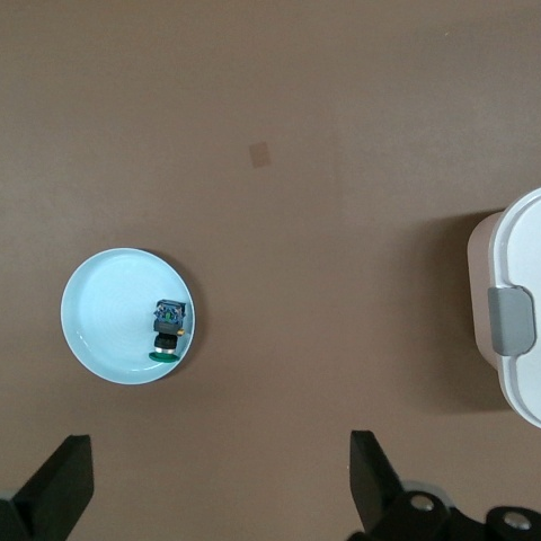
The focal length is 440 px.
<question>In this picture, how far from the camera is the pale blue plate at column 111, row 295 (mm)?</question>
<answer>591 millimetres</answer>
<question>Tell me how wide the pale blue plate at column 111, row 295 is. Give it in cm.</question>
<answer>18.0 centimetres</answer>
